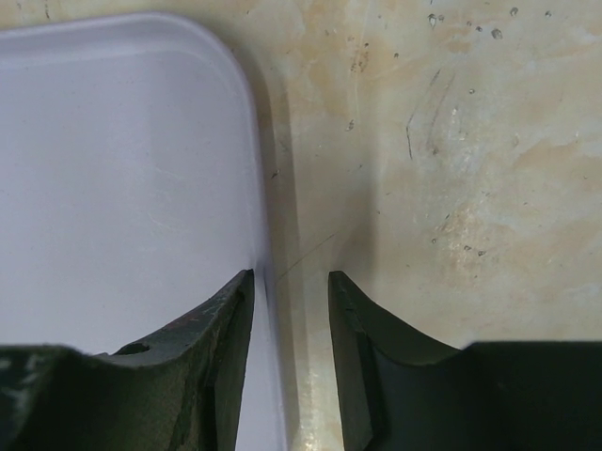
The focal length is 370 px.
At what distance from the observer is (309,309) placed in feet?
0.514

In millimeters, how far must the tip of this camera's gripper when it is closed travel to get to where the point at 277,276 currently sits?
8

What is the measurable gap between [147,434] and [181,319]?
0.153 ft

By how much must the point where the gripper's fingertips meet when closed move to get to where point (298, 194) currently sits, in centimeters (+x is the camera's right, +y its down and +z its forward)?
(0.3, -3.3, -0.6)

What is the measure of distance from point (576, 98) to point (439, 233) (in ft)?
0.202

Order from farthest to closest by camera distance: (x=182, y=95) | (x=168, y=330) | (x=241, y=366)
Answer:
(x=182, y=95) > (x=241, y=366) > (x=168, y=330)

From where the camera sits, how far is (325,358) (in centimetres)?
16.2

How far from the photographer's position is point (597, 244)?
13.1 centimetres

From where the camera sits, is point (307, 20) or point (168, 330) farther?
point (307, 20)

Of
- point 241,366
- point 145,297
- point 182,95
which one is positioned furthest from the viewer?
point 145,297

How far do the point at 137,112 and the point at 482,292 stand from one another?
5.96 inches

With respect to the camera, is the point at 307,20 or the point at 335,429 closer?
the point at 307,20

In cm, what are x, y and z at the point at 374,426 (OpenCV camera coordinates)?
(1.3, 3.6, 6.6)

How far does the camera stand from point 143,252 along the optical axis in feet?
0.524

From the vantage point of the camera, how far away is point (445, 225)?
0.452ft

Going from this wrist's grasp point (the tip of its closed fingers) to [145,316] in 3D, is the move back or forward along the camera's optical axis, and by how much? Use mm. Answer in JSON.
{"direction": "forward", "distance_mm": 20}

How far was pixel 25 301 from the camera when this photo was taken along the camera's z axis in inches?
7.01

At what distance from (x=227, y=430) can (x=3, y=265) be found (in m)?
0.154

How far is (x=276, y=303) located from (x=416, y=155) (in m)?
0.083

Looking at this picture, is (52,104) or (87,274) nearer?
(52,104)

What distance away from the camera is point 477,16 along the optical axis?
11.7 cm

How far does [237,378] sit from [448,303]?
0.289ft

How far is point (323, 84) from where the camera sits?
0.428 ft

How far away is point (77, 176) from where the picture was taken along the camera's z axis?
0.154 metres

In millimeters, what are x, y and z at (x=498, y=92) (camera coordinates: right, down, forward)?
(66, -46, 122)

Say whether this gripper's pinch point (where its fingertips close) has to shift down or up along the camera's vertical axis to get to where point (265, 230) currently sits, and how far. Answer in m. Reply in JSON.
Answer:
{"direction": "up", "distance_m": 0.019}

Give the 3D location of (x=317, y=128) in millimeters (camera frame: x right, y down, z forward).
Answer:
(6, -37, 135)
